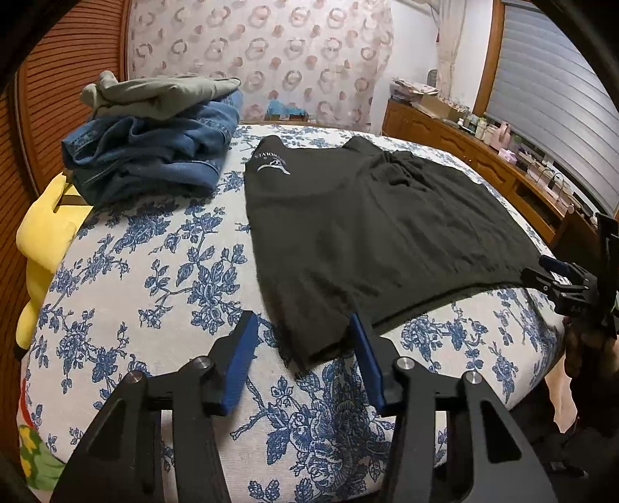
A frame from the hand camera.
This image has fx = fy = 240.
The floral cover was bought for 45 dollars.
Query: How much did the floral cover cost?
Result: The floral cover cost 45 dollars.
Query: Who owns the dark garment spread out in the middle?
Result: Can't tell from the photo.
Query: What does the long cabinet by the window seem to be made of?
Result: It seems to be made of wood.
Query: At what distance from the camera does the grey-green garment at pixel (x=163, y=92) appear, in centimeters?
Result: 13.1 centimetres
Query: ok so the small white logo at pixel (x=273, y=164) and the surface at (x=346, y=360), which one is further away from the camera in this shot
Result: the small white logo at pixel (x=273, y=164)
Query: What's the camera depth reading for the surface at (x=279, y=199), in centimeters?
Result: 20.2 centimetres
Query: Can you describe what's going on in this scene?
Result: A dark garment is spread out on a surface covered with white fabric patterned with blue flowers, with gripper jaws reaching in from the bottom edge. A pile of folded clothes sits to the left, and another gripper is visible on the right. Behind them are a patterned curtain, a wooden cabinet holding various small items, and a window with closed blinds.
